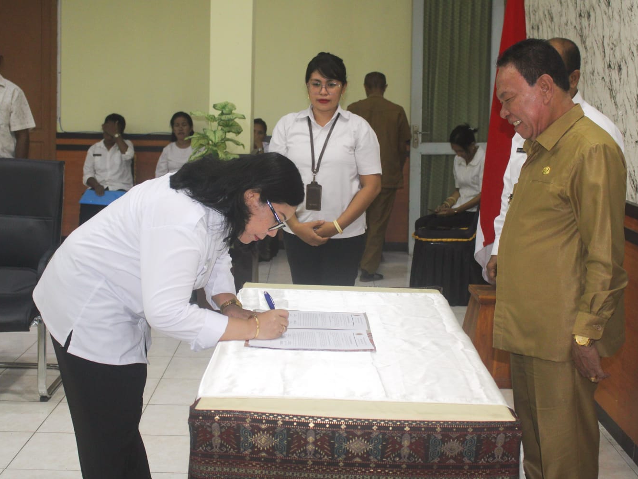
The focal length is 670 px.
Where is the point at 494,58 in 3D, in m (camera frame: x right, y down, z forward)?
(1.62, -1.67, 6.16)

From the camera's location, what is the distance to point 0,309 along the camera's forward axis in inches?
116

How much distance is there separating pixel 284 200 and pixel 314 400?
0.45 metres

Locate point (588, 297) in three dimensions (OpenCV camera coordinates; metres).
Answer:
(0.69, 0.15, 1.70)

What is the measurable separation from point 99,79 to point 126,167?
108 centimetres

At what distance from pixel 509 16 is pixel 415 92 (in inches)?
113

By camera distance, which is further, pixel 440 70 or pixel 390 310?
pixel 440 70

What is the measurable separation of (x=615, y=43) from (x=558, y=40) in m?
0.69

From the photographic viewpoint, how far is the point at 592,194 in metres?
1.67

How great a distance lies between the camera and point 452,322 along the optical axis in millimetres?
1974

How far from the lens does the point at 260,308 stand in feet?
6.70

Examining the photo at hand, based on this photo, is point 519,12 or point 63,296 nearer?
point 63,296

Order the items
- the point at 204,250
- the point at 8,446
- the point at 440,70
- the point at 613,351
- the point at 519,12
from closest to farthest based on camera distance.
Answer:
the point at 204,250 → the point at 613,351 → the point at 8,446 → the point at 519,12 → the point at 440,70

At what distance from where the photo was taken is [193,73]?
22.4 feet

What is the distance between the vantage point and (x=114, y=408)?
5.60 ft

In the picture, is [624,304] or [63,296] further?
[624,304]

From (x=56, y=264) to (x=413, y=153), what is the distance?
496cm

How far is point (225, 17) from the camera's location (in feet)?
14.0

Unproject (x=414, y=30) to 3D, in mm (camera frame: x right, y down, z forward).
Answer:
(889, -1950, 6251)

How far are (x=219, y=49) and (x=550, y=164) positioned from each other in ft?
9.74

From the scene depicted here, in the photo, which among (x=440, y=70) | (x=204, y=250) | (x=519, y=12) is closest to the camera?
(x=204, y=250)

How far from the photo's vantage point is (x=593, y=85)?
3.11 meters

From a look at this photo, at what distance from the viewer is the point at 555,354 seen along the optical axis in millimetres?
1835
